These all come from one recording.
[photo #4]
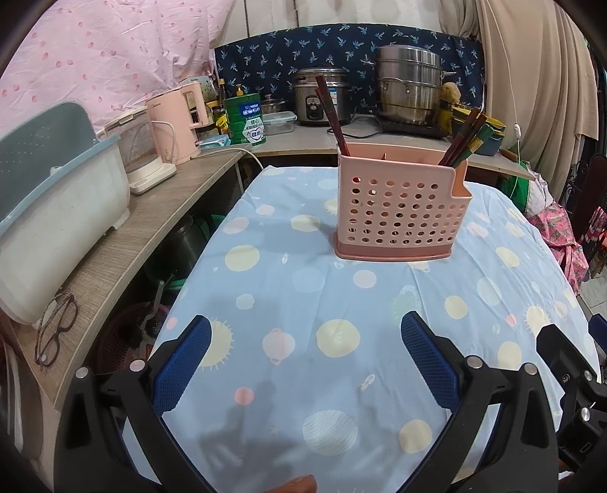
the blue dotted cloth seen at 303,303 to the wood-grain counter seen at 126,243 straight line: 12.8in
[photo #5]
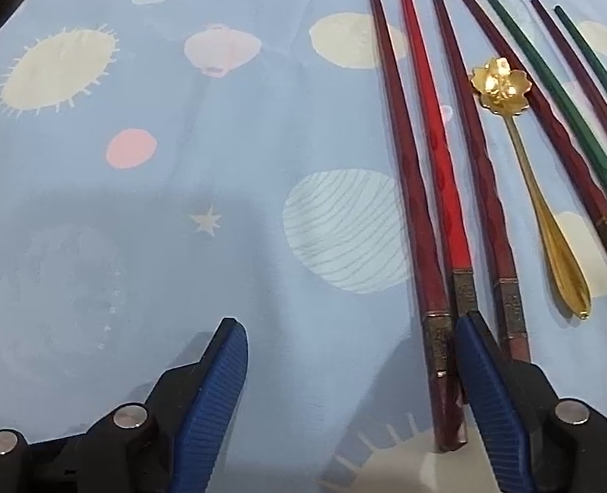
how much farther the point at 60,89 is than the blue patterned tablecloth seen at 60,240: 1.5in
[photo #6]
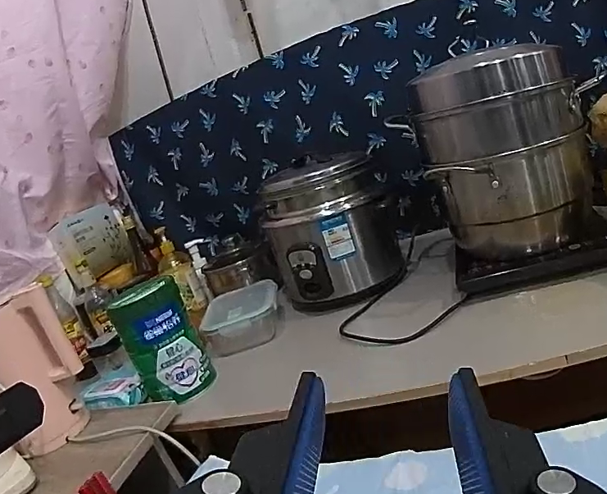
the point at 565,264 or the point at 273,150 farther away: The point at 273,150
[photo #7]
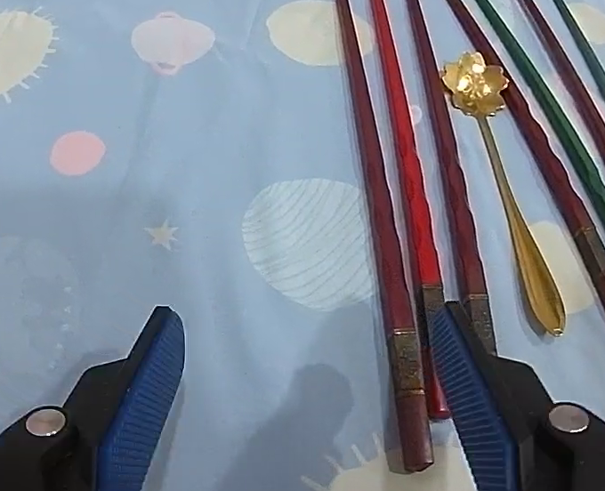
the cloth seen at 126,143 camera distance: 7.0in
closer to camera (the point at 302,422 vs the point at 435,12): The point at 302,422
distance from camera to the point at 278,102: 7.7in
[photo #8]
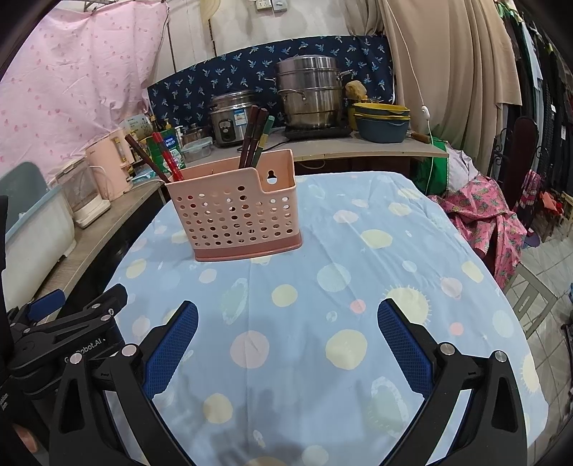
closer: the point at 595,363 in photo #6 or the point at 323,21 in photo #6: The point at 595,363 in photo #6
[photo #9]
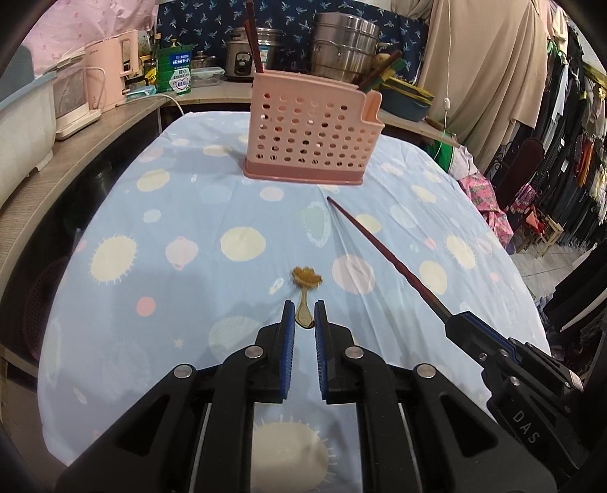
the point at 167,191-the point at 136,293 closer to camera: The point at 136,293
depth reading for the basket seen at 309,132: 10.8in
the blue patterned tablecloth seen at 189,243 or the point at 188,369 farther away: The blue patterned tablecloth seen at 189,243
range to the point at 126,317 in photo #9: 6.0in
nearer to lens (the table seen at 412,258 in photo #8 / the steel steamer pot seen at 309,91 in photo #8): The table
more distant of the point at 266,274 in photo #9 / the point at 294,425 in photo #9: The point at 266,274 in photo #9
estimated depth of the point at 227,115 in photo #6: 47.0in
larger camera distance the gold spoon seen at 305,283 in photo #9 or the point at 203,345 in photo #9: The gold spoon seen at 305,283 in photo #9
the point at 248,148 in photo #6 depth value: 47.5in
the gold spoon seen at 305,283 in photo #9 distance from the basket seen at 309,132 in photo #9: 7.5in
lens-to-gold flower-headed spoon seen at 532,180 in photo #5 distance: 6.3in
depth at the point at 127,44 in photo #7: 8.0in
